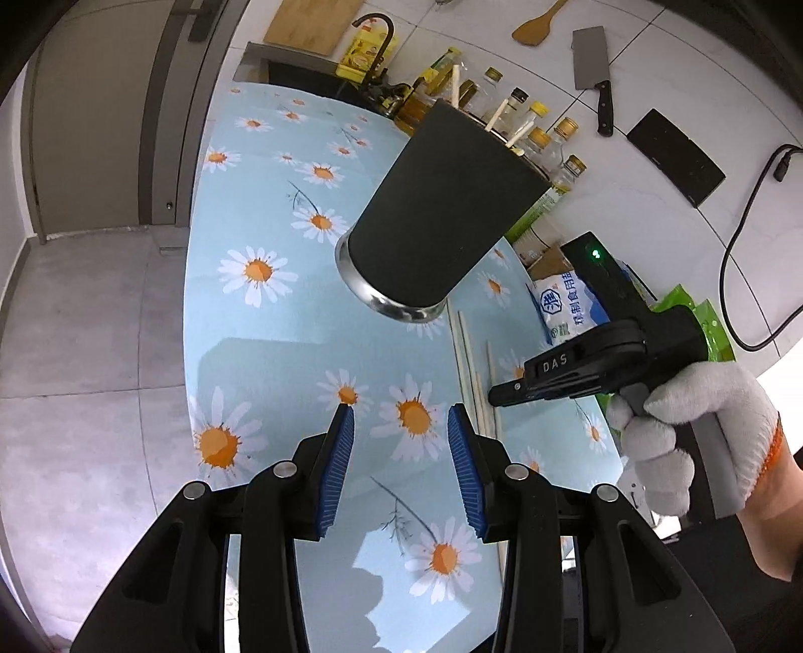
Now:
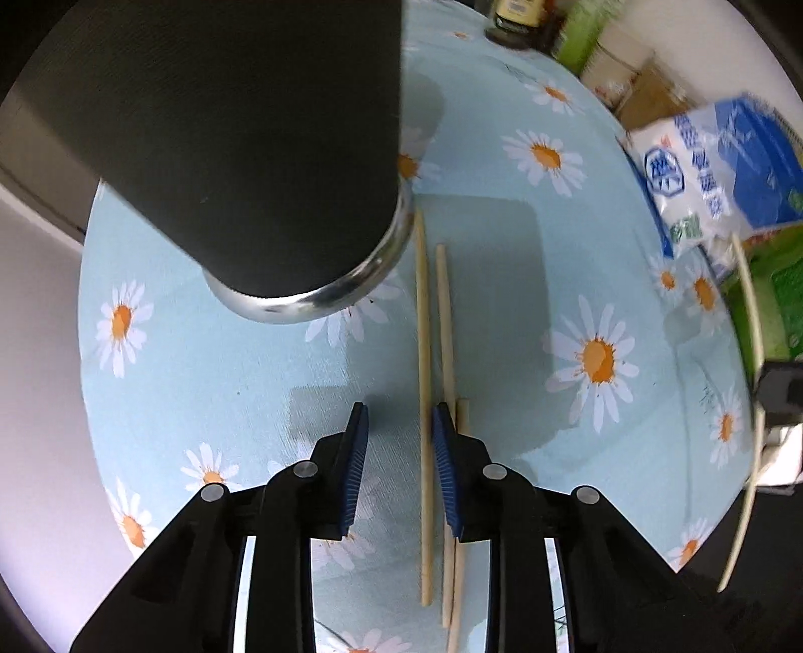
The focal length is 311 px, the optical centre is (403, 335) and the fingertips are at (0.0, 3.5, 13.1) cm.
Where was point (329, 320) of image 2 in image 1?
[417, 326]
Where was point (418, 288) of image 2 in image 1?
[453, 324]
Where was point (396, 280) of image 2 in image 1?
[442, 319]
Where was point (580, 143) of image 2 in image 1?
[509, 282]
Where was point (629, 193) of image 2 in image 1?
[530, 311]
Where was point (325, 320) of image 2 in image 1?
[415, 325]
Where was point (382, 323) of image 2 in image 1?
[439, 335]
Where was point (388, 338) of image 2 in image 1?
[442, 341]
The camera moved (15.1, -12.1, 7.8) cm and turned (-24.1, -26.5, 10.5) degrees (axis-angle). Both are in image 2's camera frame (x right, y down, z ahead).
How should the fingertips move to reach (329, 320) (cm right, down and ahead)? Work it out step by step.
Match in image 1: (417, 326)
Lens distortion: small
With the camera's turn undone = (417, 326) rotated by (24.1, 26.5, -10.5) degrees = (573, 151)
Shift in x = 573 - 329 = 244 px
Pixels from centre = 573 - 403 = 170 px
Depth = (focal length * move right - pixels from centre * move ahead) / shift = (311 * 15.1 - 170 * 7.8) / 244 = (4696.1 - 1326) / 244 = 3370.1 / 244 = 13.8 cm
Right of the camera = (x - centre x) * depth / focal length = (329 - 403) * 13.8 / 311 = -3.3 cm
Down from the camera = (y - centre y) * depth / focal length = (320 - 335) * 13.8 / 311 = -0.7 cm
Offset = (right, down, depth) - fingertips = (-3.3, -0.7, 13.8) - (0.0, 3.5, 13.1) = (-3.3, -4.2, 0.7) cm
If I closed now, would that point be between the fingertips? no
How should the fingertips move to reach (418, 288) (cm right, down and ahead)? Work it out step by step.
Match in image 1: (453, 324)
Lens distortion: small
With the camera's turn undone = (453, 324) rotated by (24.1, 26.5, -10.5) degrees = (629, 130)
Shift in x = 629 - 418 = 211 px
Pixels from centre = 629 - 403 = 226 px
Depth = (focal length * move right - pixels from centre * move ahead) / shift = (311 * 15.1 - 226 * 7.8) / 211 = (4696.1 - 1762.8) / 211 = 2933.3 / 211 = 13.9 cm
Right of the camera = (x - centre x) * depth / focal length = (418 - 403) * 13.9 / 311 = 0.7 cm
Down from the camera = (y - centre y) * depth / focal length = (288 - 335) * 13.9 / 311 = -2.1 cm
Offset = (right, down, depth) - fingertips = (0.7, -2.1, 13.9) - (0.0, 3.5, 13.1) = (0.7, -5.6, 0.8) cm
If I closed now, would that point be between the fingertips? no
